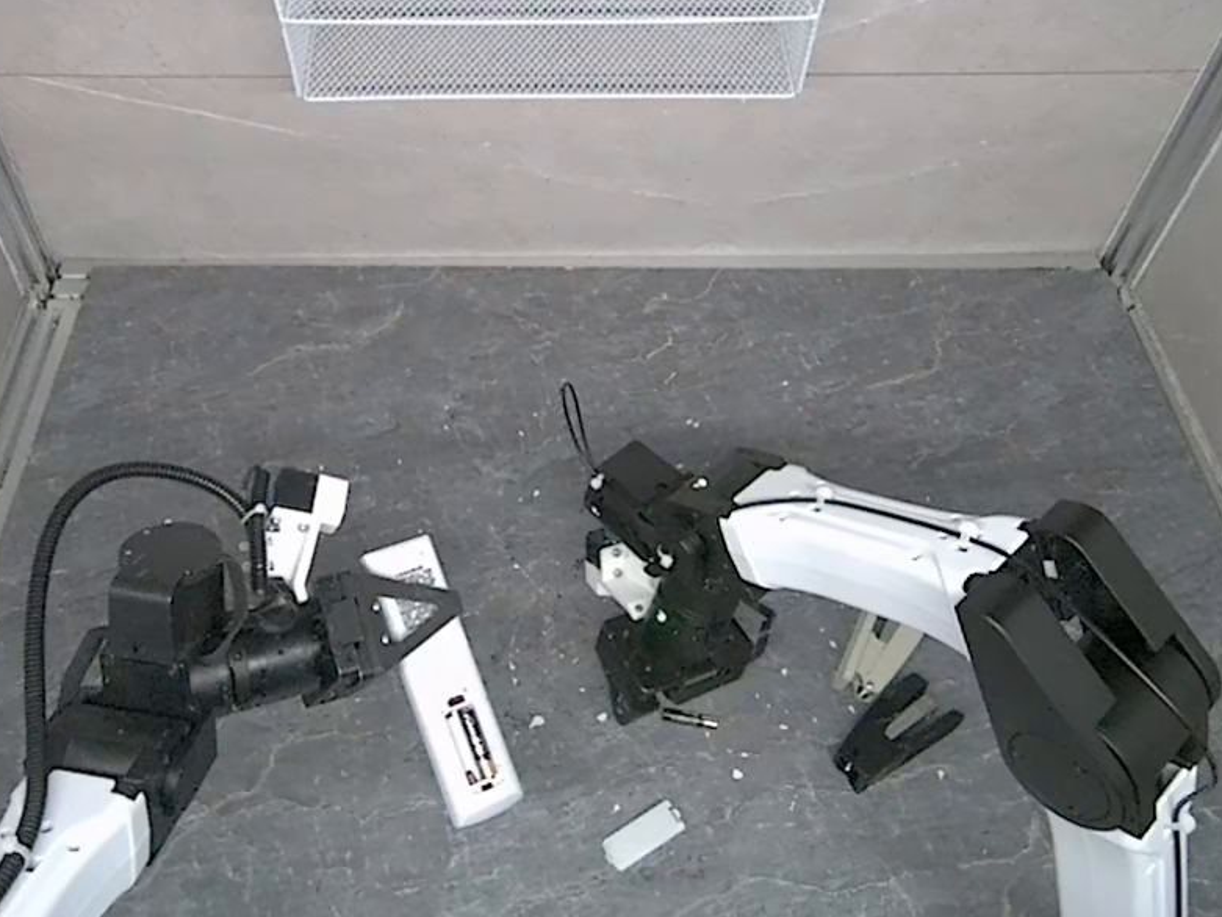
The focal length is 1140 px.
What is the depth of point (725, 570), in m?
0.70
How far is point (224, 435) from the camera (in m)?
1.09
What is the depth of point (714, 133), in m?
1.14
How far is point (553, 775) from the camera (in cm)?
88.5
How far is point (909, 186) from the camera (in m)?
1.19
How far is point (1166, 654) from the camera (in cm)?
53.9
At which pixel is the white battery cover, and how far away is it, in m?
(637, 837), 0.849 m
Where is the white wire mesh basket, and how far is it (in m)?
(357, 14), 0.952 m
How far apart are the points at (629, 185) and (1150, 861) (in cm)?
78.7
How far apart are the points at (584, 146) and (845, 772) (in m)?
0.63
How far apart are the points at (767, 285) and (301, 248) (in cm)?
50.8
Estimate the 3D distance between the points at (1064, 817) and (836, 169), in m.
0.75
